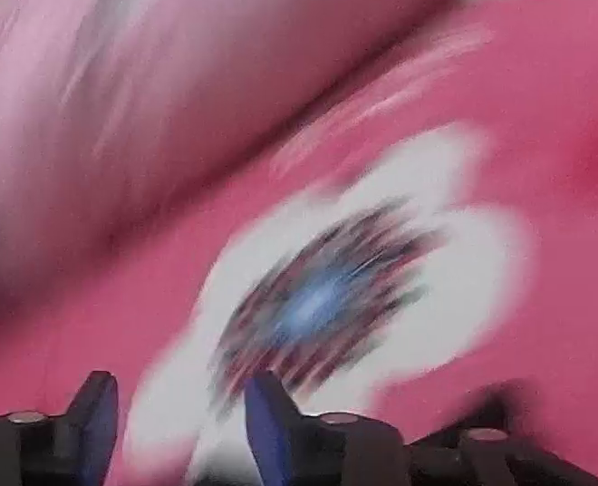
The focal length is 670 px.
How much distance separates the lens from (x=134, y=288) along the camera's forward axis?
1.753 ft

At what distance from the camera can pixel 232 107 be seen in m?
0.53

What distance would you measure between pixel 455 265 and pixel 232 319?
0.15 meters

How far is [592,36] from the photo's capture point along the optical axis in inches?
15.22

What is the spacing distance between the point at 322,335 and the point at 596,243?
0.15m

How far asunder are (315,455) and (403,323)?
0.23 metres

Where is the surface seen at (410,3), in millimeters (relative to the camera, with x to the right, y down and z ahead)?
(96, -192, 523)

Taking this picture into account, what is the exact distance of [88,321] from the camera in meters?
0.55

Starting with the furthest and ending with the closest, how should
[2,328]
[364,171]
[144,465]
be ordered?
1. [2,328]
2. [364,171]
3. [144,465]

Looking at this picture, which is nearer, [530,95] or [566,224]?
[566,224]

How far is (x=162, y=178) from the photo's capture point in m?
0.56

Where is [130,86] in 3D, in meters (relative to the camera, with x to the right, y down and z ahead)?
(-0.134, -0.126, 0.523)

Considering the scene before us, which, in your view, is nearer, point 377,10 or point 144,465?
point 144,465

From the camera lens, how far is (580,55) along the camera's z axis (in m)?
0.38

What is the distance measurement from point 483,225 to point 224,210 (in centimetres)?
25.1

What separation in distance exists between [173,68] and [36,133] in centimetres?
13.0

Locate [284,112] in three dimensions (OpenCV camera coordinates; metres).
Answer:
(-0.011, -0.106, 0.546)

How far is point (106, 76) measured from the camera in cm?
52.3

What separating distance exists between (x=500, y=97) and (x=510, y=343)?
19.0 centimetres

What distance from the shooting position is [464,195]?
35.9 centimetres

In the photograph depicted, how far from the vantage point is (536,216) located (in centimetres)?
31.3

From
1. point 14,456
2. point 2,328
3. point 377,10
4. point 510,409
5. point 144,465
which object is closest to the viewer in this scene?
point 14,456
